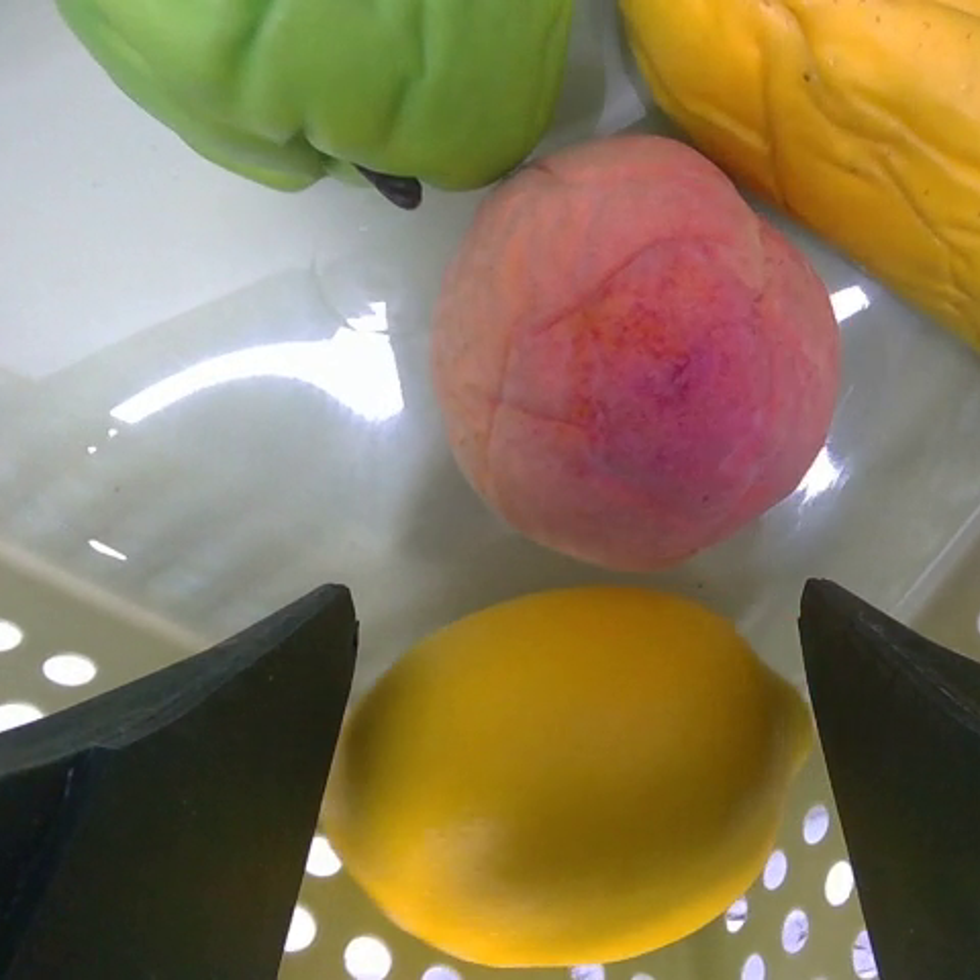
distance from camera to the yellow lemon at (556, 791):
0.113 m
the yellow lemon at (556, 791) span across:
0.070 m
